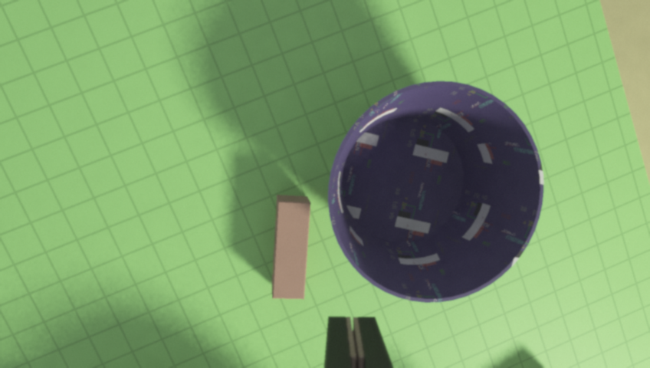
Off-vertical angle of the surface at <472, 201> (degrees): 14
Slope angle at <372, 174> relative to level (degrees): 0
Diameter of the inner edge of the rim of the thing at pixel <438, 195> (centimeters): 12.2
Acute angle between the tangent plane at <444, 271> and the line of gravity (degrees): 14
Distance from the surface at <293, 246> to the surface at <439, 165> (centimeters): 12.0
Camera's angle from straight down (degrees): 10
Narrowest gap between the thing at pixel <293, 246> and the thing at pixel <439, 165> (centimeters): 1.6
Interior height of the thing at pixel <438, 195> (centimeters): 6.9
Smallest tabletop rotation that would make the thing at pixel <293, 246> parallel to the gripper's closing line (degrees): 87
